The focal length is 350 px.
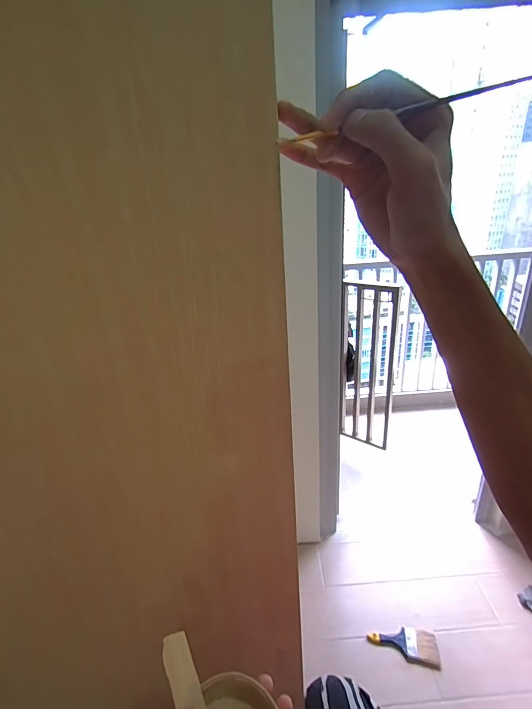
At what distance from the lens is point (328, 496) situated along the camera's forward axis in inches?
63.05

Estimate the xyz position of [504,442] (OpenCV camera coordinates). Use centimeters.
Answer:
(17.6, 6.5, 25.9)

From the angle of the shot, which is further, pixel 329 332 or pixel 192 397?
pixel 329 332

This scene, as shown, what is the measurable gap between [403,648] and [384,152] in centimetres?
163.4

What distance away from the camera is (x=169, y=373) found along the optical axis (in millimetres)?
286

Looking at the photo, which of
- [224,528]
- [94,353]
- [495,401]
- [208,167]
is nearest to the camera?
[208,167]

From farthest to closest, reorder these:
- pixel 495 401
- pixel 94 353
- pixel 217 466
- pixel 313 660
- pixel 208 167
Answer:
pixel 313 660
pixel 217 466
pixel 94 353
pixel 495 401
pixel 208 167

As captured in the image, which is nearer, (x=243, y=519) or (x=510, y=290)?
(x=243, y=519)

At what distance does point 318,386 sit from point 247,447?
1.032 meters

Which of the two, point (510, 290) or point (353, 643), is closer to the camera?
point (353, 643)

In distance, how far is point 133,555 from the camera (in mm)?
370

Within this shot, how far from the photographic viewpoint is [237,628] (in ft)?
1.412

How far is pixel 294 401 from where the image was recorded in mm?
1375

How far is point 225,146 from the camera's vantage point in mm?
219

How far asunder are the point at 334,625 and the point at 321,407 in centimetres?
80.9

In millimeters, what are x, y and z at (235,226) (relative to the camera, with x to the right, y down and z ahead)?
(-21, -88, 239)

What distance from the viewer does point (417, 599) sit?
1.393 metres

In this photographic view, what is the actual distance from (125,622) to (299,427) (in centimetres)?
103.9

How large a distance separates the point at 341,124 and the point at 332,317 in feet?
3.615

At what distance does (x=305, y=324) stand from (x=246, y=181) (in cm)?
101.0

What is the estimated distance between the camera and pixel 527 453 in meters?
0.249

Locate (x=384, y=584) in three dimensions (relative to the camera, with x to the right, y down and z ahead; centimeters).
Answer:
(48.3, 93.6, 144.7)

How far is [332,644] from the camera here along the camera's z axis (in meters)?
1.302
